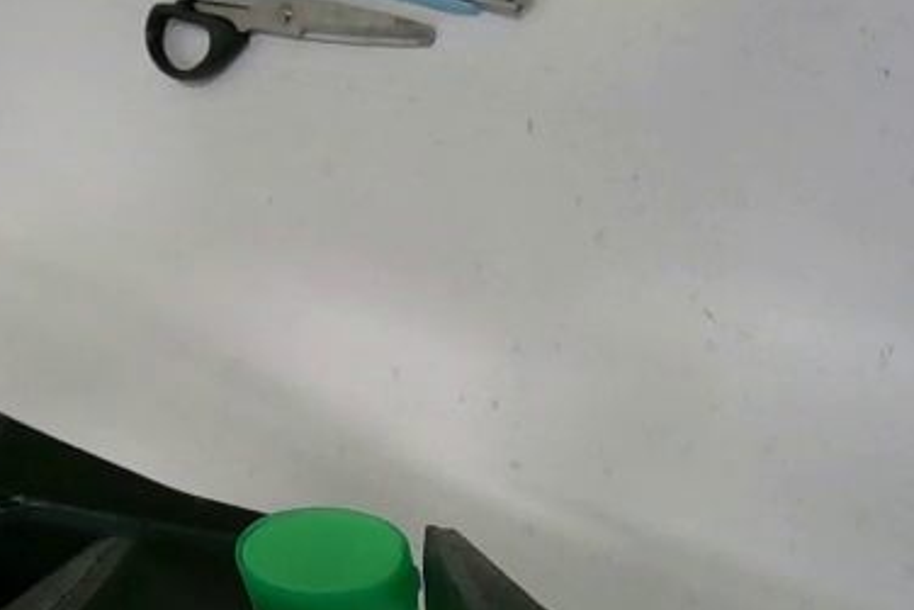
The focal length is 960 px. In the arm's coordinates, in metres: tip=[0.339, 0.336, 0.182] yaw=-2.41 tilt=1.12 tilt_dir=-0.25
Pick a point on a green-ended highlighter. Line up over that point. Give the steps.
Green-ended highlighter: pixel (329, 577)
Where the gripper would land: (733, 485)
Offset right in the image ~ 0.014 m (as if seen from straight overhead; perspective puts the point's pixel left of the landing spot)
Offset up in the image ~ -0.003 m
Image right, in the arm's axes = (cos(yaw), sin(yaw)) = (cos(-2.41), sin(-2.41)) = (-0.744, -0.668)
Image up, in the arm's axes = (-sin(yaw), cos(yaw)) = (0.668, -0.744)
Move = offset right * image right + offset up * image up = 0.014 * (-0.744, -0.668) + (-0.003) * (0.668, -0.744) = (-0.012, -0.007) m
Goal = tip + move = (0.339, 0.336) + (-0.012, -0.007) = (0.327, 0.329) m
Length of the move = sqrt((-0.012)**2 + (-0.007)**2) = 0.014 m
Lined up to begin with (within 0.02 m)? 0.014 < 0.02, so yes
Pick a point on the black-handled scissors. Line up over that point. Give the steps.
Black-handled scissors: pixel (292, 18)
Where the gripper would land: (733, 485)
Offset right in the image ~ -0.156 m
Offset up in the image ~ 0.163 m
Image right, in the arm's axes = (cos(yaw), sin(yaw)) = (cos(-2.41), sin(-2.41)) = (-0.744, -0.668)
Image up, in the arm's axes = (-sin(yaw), cos(yaw)) = (0.668, -0.744)
Move = offset right * image right + offset up * image up = -0.156 * (-0.744, -0.668) + 0.163 * (0.668, -0.744) = (0.225, -0.017) m
Goal = tip + move = (0.339, 0.336) + (0.225, -0.017) = (0.564, 0.319) m
Length of the move = sqrt(0.225**2 + (-0.017)**2) = 0.226 m
Lined up to begin with (within 0.02 m)? 0.226 >= 0.02, so no
